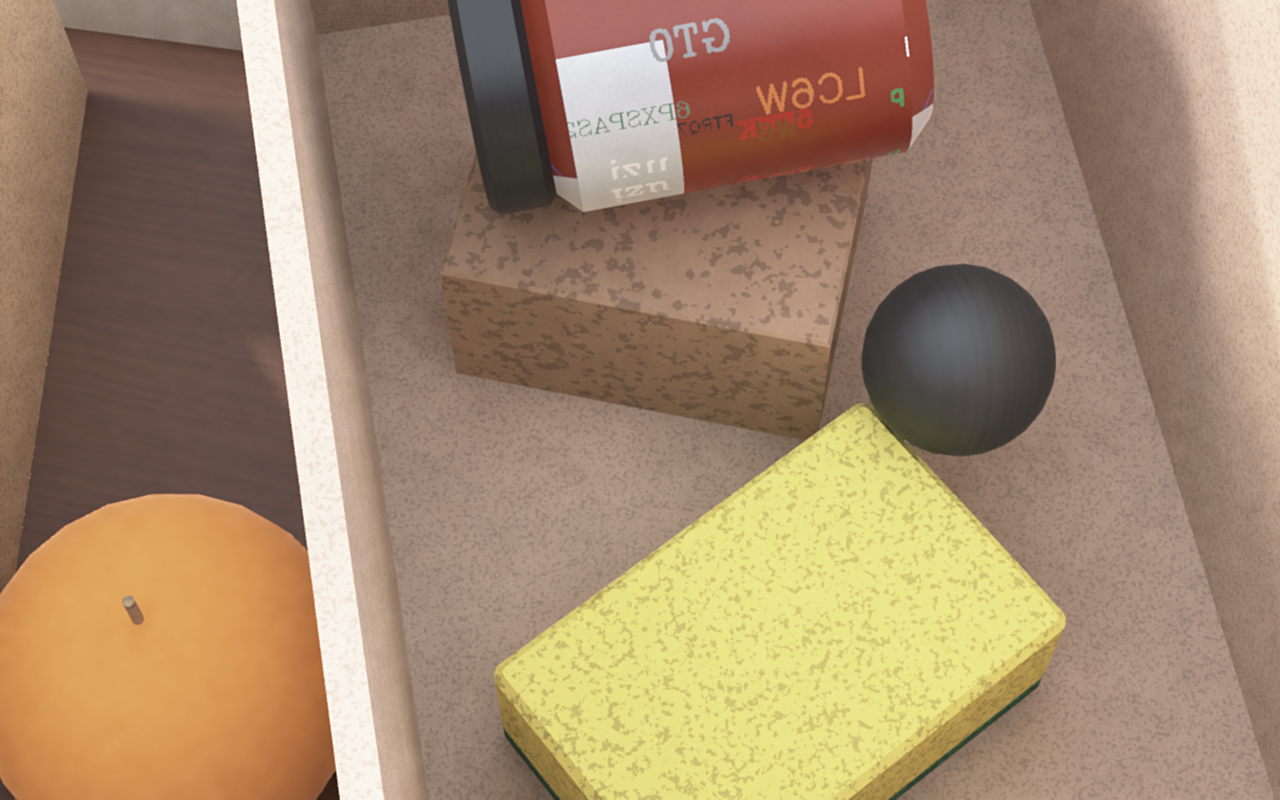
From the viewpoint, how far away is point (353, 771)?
367 millimetres

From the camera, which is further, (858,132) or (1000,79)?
(1000,79)

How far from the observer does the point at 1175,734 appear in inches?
21.35

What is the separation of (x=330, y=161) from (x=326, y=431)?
7.69 inches

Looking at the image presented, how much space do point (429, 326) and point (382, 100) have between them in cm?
6.8

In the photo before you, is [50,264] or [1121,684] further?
[50,264]

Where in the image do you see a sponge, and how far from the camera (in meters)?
(788, 641), 0.510 meters

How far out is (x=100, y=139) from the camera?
61.8 cm

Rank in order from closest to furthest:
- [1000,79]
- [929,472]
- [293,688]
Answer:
[293,688], [929,472], [1000,79]

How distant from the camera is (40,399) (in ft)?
1.915

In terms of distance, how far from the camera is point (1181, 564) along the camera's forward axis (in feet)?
1.840

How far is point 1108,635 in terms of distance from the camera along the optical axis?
1.814 feet

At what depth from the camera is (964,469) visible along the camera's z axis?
57.2cm

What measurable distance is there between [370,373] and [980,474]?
15.0 cm

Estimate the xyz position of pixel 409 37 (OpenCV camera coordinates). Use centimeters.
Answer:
(-6.1, -9.5, 62.8)

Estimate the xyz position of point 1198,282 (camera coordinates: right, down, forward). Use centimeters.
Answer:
(12.4, -2.6, 52.9)

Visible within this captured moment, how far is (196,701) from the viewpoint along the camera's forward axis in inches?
18.75

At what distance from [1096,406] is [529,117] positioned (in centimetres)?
16.8
